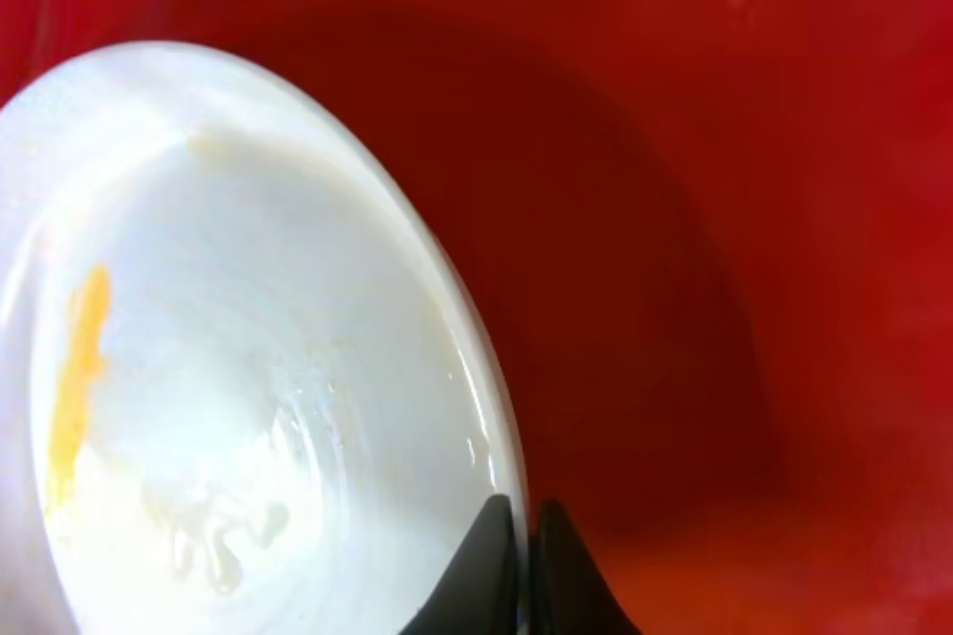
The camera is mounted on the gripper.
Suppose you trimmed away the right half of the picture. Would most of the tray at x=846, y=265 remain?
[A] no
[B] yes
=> A
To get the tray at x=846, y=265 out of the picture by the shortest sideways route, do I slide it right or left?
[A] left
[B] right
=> B
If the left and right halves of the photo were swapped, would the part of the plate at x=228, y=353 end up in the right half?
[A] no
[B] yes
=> B
